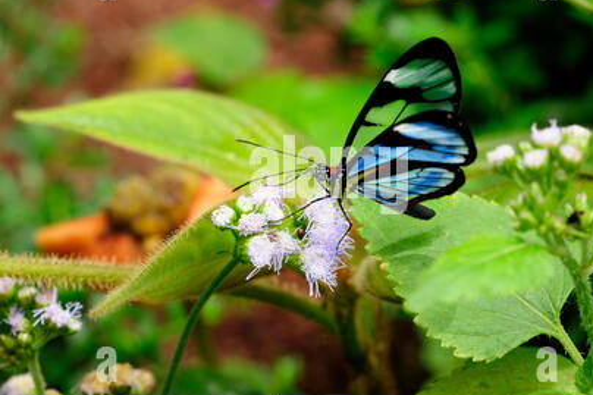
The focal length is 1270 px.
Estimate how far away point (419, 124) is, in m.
0.25
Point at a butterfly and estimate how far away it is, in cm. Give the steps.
Position in the image: (405, 137)
Edges: (347, 231), (455, 58)
Size in the image = √((455 - 347)² + (231 - 58)²) = 204 px
Real size ≈ 4.1 cm
Depth = focal length · real size / size in the image = 1270 · 4.1 / 204 = 25.5 cm
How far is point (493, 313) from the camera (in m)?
0.25
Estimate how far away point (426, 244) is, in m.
0.25
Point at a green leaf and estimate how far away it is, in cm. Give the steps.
Position in the image: (173, 128)
Edges: (18, 113), (291, 131)
Size in the image = √((291 - 18)² + (131 - 113)²) = 274 px
Real size ≈ 6.9 cm
Depth = focal length · real size / size in the image = 1270 · 6.9 / 274 = 32.0 cm
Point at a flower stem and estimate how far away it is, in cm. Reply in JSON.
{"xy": [589, 314], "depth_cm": 23.8}
